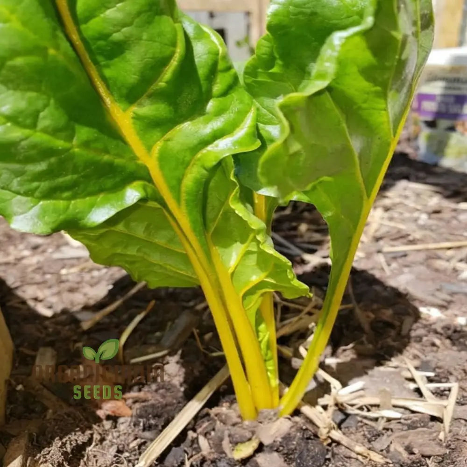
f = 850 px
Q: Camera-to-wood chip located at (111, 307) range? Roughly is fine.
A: 59 cm
